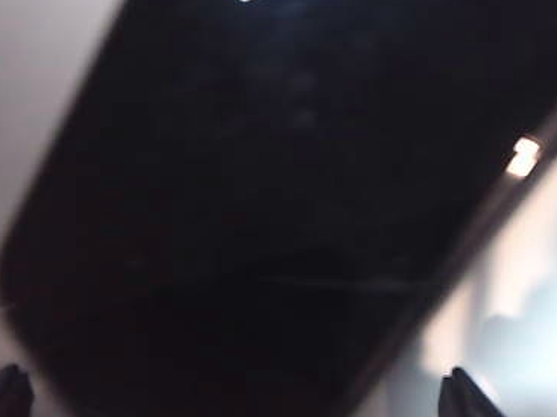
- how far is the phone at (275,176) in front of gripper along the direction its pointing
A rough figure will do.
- ~3 cm
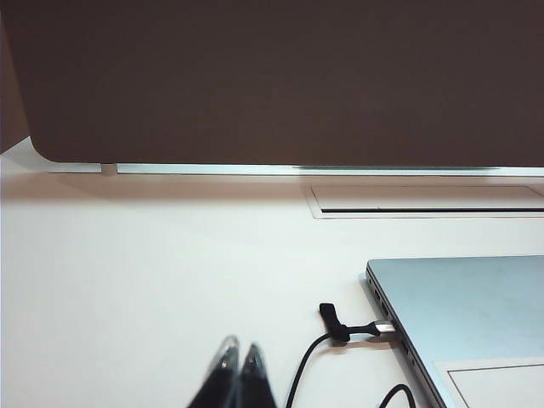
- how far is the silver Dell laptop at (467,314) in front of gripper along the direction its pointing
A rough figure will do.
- ~18 cm
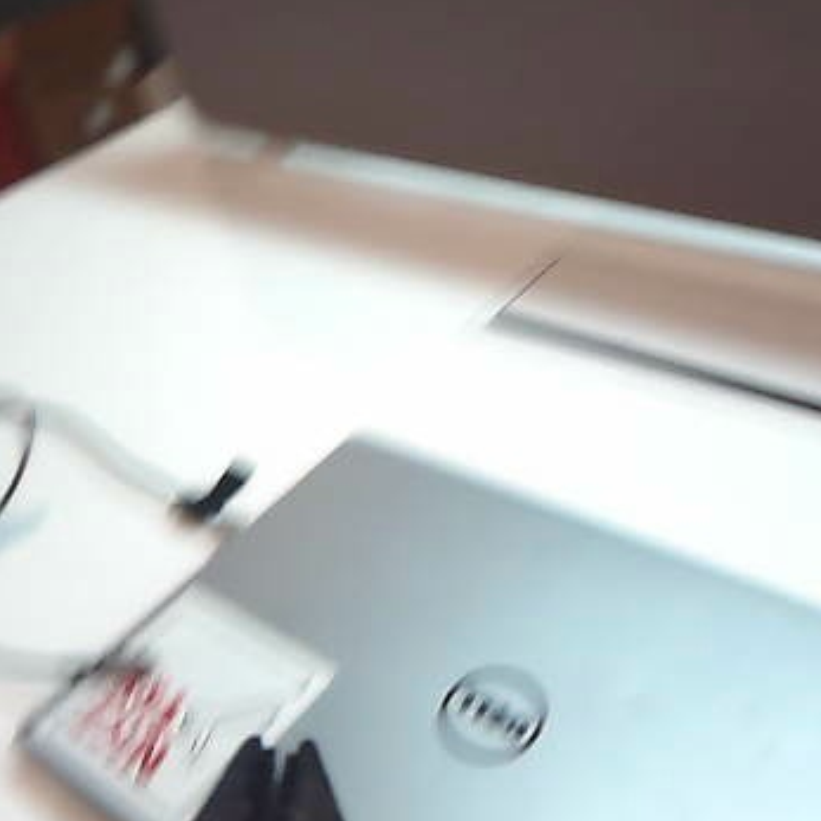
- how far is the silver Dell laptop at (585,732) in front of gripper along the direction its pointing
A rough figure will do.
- ~21 cm
